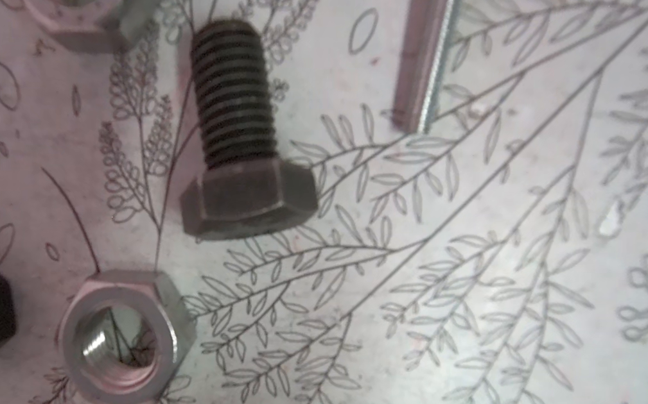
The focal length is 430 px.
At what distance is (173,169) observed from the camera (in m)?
0.08

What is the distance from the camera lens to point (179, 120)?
8.3cm

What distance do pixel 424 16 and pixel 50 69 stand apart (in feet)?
0.23

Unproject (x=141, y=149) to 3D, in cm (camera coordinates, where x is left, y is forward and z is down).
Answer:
(3.6, 8.2, -1.0)

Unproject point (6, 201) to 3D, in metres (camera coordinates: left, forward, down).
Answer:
(0.065, 0.080, 0.000)

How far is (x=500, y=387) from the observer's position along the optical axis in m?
0.09

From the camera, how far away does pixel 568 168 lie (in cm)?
8.9

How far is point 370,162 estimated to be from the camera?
0.09m

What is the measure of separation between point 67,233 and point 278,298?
0.148ft

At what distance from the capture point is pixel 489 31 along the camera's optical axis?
3.45 inches

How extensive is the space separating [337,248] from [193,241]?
0.094 feet

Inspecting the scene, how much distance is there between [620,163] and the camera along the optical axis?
90 millimetres

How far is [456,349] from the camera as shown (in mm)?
89

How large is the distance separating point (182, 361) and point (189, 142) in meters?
0.04

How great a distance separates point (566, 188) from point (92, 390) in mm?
95

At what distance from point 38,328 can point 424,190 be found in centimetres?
8.3

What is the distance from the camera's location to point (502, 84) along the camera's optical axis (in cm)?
8.8

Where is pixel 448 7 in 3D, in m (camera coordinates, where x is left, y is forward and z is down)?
(-0.021, 0.086, -0.031)
